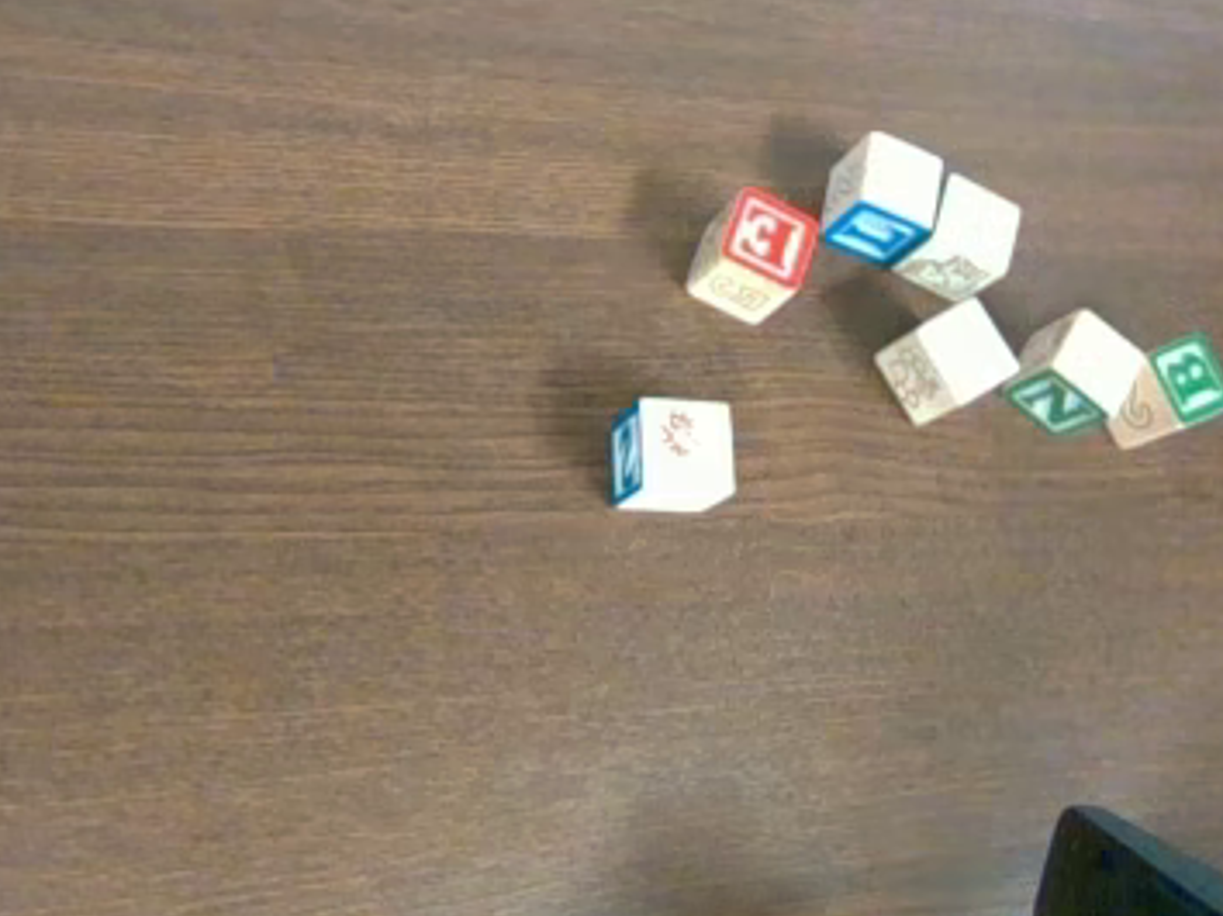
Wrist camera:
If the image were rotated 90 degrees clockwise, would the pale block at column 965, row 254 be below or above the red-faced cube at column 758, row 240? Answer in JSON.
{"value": "below"}

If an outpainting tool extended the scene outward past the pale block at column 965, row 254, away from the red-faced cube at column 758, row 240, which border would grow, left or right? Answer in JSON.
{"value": "right"}

